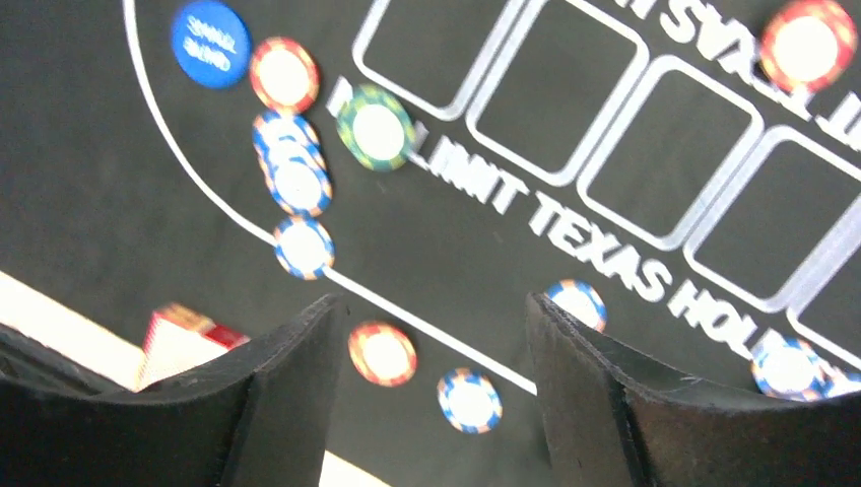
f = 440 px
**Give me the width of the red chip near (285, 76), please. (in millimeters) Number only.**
41

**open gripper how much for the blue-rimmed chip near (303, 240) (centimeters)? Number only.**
4.0

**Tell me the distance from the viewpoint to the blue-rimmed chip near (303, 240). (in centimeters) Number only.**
29.0

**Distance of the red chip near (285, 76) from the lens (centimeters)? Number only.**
26.0

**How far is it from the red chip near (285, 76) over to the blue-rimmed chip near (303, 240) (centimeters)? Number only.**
10.2

